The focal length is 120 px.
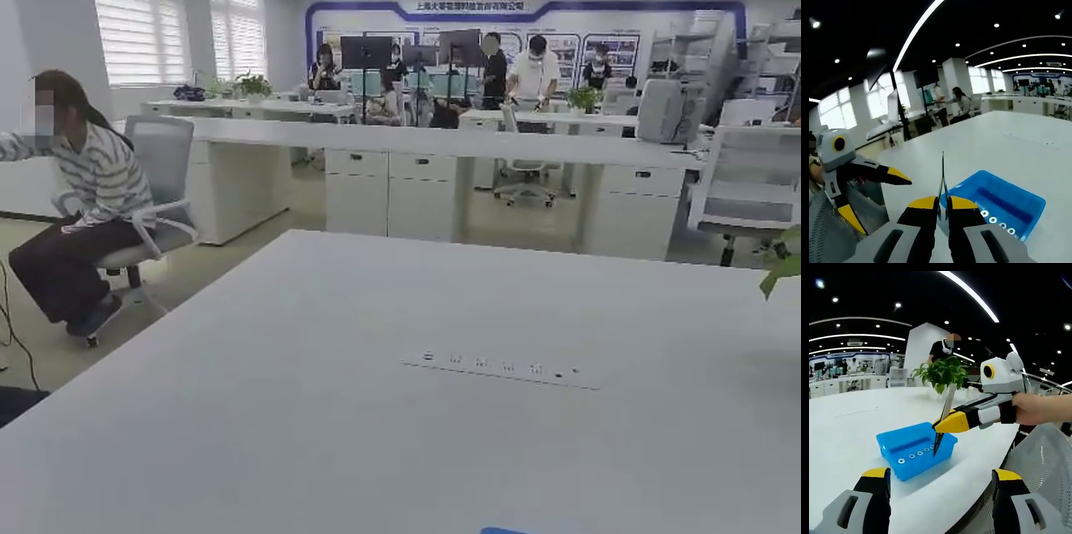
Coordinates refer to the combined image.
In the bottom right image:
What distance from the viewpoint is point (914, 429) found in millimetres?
312

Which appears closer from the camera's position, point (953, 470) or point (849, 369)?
point (953, 470)

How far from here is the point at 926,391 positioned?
119.0cm

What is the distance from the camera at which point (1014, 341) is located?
2.782 m

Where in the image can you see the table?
[826,435]

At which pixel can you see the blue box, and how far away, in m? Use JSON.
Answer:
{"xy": [895, 442], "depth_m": 0.270}

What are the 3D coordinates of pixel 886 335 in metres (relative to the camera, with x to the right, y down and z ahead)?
(-2.267, -2.856, 3.882)

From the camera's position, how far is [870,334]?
11.413ft

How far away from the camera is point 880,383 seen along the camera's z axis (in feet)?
8.146

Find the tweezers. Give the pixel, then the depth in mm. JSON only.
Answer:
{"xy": [944, 414], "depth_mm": 176}

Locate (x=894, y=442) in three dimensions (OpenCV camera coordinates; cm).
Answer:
(-11.9, 10.2, 26.9)

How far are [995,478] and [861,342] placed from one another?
608.6cm

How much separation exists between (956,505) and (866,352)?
5.836 metres

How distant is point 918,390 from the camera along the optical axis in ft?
3.796

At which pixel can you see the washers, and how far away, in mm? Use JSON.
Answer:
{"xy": [919, 453], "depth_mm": 274}

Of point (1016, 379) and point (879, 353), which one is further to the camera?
point (879, 353)

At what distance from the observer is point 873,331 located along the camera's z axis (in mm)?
3462

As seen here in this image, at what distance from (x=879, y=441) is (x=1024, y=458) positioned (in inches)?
14.30

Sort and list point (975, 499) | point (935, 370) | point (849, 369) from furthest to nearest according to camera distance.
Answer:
point (849, 369)
point (935, 370)
point (975, 499)

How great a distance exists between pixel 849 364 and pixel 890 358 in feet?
6.514

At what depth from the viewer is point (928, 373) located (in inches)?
31.63
